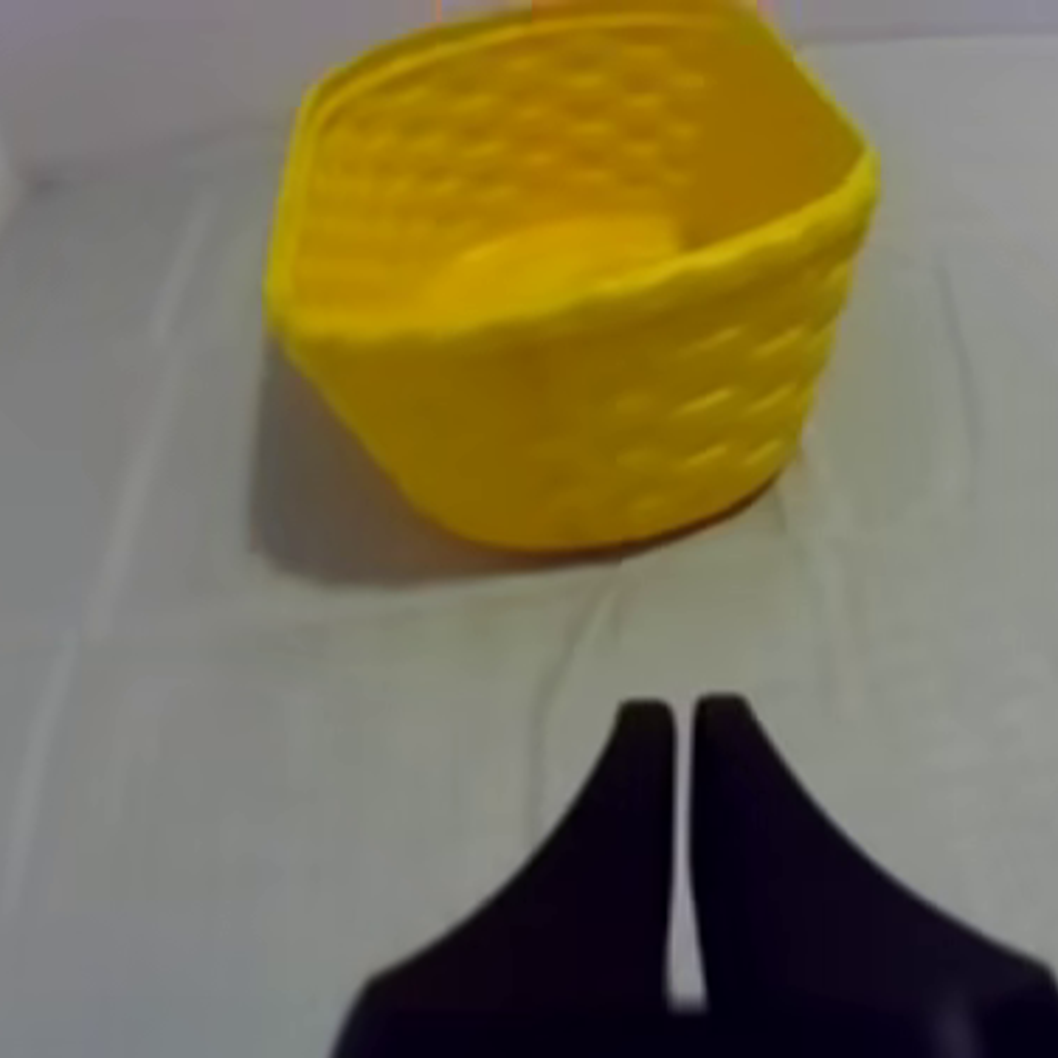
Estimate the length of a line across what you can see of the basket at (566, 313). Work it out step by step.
Real size ≈ 17.5 cm
Opposite edges: (265, 277), (851, 277)
Apparent size = 851 − 265 = 586 px
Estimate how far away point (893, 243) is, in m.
0.489
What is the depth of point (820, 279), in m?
0.298
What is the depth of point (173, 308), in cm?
52.3
